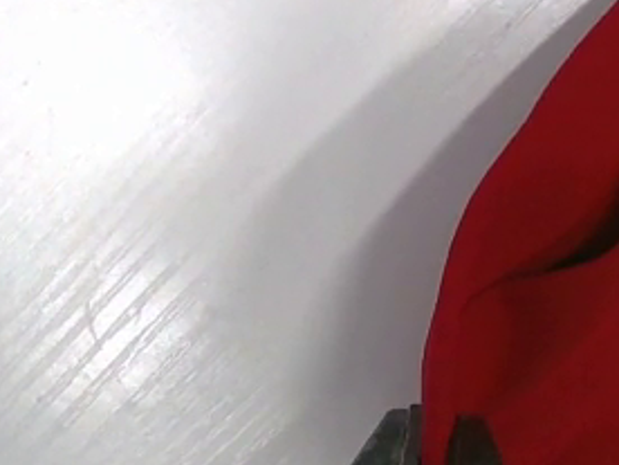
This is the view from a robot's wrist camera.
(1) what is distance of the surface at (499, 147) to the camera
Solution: 15.0 centimeters
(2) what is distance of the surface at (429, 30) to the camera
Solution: 14.7 centimeters
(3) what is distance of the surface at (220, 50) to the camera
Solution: 14.8 centimeters
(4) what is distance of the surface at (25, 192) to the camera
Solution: 15.2 centimeters
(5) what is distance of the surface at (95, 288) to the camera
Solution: 15.4 centimeters
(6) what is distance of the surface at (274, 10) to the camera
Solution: 14.7 centimeters
